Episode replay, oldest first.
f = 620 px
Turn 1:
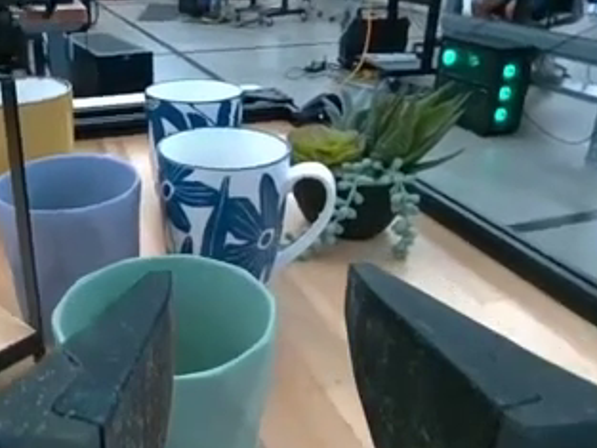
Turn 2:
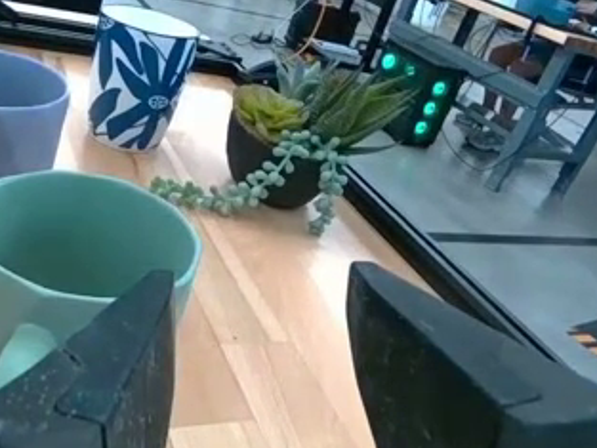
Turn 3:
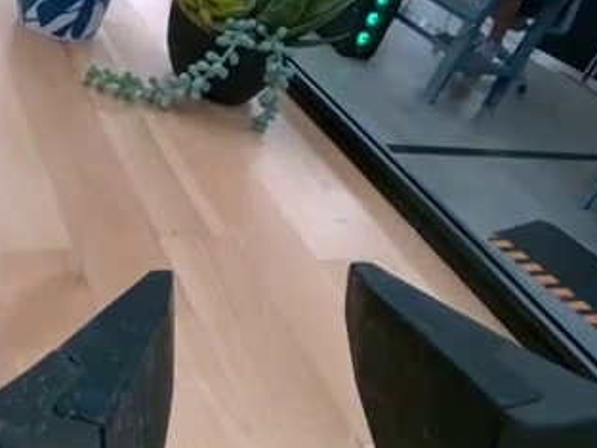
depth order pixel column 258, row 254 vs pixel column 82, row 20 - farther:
pixel column 82, row 20
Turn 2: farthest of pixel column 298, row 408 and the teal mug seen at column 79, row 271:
pixel column 298, row 408
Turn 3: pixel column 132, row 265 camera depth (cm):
29
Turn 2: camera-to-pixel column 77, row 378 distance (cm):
6
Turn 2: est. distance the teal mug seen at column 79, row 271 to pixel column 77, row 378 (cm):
21
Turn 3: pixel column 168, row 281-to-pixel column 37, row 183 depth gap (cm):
21
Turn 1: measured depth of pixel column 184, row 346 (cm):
29
